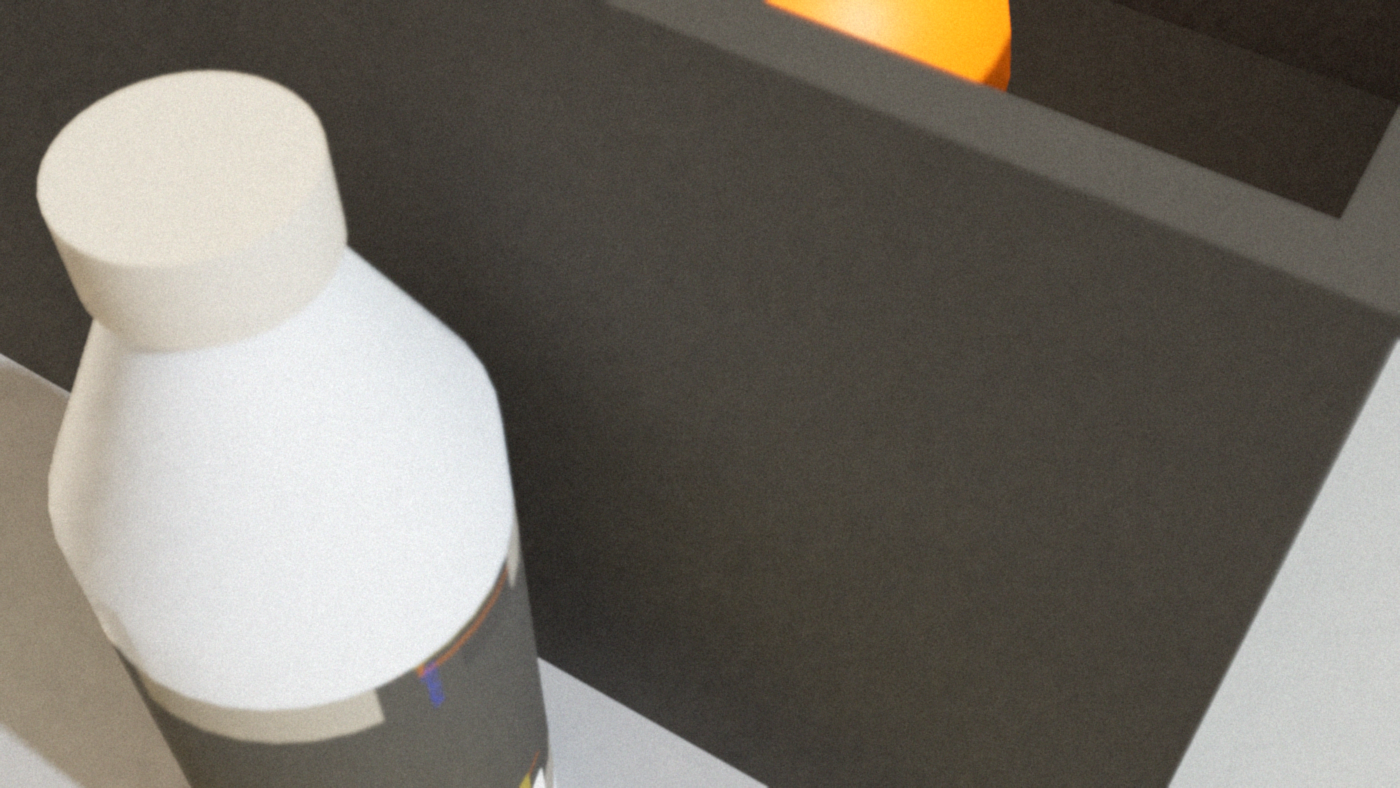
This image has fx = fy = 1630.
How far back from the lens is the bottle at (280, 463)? 0.185 meters.
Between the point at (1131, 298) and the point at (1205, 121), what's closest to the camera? The point at (1131, 298).
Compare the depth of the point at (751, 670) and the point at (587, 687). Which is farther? The point at (587, 687).
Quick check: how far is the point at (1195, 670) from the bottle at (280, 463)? 0.117 meters.
